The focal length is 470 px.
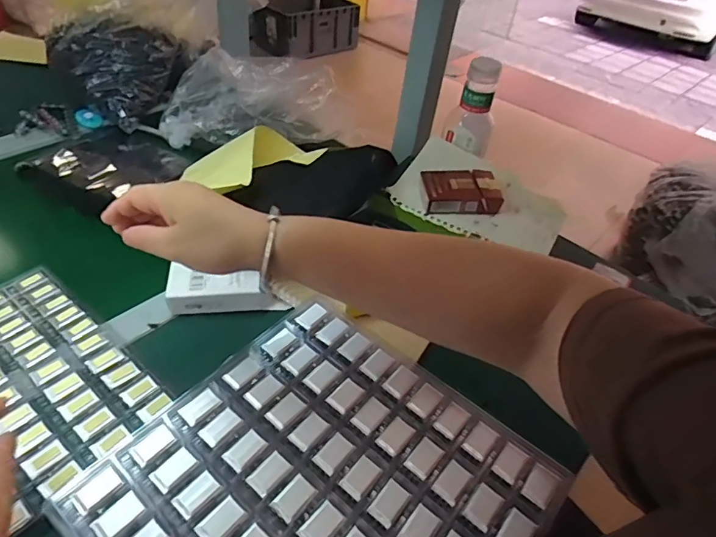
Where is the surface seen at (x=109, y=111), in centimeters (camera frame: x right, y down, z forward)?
(-39.8, -25.1, 75.8)

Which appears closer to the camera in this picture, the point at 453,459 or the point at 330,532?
the point at 330,532

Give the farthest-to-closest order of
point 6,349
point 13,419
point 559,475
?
point 6,349 → point 13,419 → point 559,475

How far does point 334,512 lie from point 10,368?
1.103ft

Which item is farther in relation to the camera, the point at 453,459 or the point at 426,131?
the point at 426,131

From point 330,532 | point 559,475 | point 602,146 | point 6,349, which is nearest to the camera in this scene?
point 330,532

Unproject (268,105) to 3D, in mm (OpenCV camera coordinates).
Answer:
(-134, -241, 702)

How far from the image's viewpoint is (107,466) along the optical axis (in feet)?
1.110

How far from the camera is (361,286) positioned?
1.196 feet

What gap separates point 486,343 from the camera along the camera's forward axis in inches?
14.00

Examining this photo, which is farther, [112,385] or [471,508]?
[112,385]

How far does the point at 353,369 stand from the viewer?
41.2 centimetres

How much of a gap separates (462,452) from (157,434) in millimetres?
235

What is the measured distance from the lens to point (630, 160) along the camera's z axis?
2.073 metres

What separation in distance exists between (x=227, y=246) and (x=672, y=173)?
1.563 meters

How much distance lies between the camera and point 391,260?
36.0 centimetres

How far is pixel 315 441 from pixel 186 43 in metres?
0.810

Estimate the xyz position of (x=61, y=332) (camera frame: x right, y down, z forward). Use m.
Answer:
(-0.298, 0.065, 0.475)

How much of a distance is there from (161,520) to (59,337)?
9.73 inches

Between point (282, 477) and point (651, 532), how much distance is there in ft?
0.754

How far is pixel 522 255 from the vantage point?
0.330 meters

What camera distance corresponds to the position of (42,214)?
0.636 m

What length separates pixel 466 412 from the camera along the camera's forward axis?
1.285ft
